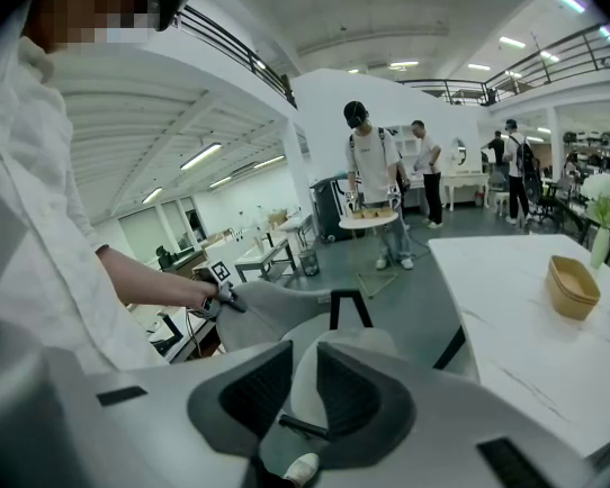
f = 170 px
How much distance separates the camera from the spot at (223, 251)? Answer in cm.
398.3 centimetres

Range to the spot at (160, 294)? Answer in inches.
13.2 inches

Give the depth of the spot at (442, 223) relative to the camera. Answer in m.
2.471 metres

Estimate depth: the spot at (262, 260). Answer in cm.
170.0 centimetres

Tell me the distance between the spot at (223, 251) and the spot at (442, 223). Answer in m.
4.690 metres

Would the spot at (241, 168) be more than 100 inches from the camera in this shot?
yep

